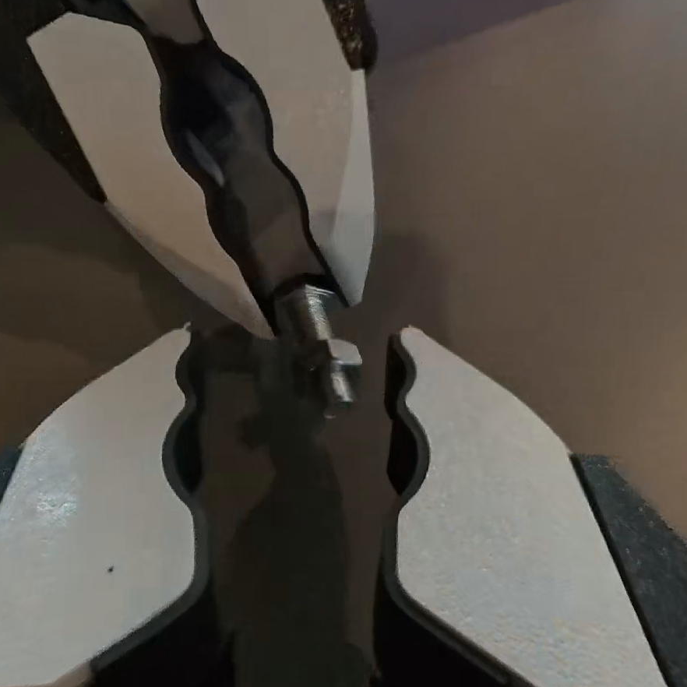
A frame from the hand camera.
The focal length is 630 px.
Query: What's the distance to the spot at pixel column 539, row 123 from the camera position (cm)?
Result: 23
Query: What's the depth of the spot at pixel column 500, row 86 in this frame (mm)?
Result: 237
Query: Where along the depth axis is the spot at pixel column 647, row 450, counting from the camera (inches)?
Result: 6
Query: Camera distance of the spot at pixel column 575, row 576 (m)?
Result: 0.07
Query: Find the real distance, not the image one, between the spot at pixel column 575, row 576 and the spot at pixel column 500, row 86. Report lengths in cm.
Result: 20
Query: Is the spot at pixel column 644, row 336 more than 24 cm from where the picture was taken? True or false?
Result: false
